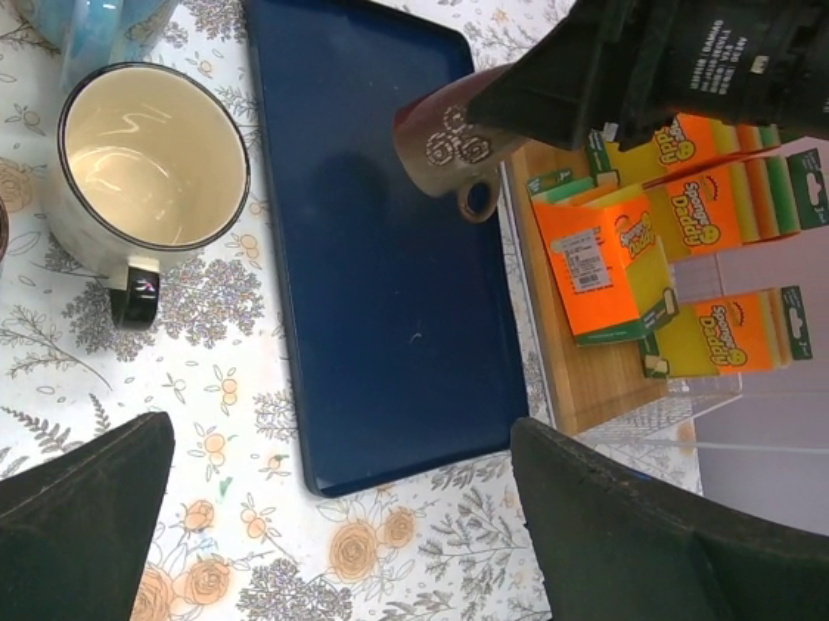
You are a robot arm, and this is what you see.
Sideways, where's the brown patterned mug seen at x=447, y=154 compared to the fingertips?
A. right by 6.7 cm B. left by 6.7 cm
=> A.
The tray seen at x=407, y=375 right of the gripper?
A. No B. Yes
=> B.
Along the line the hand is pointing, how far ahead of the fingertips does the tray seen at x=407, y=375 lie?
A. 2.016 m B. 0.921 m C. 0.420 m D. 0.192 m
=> D.
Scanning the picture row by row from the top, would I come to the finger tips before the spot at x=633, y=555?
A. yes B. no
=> A.
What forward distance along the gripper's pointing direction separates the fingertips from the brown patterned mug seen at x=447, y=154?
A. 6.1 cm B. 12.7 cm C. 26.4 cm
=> C.
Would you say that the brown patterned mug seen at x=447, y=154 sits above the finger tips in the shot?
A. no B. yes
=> B.
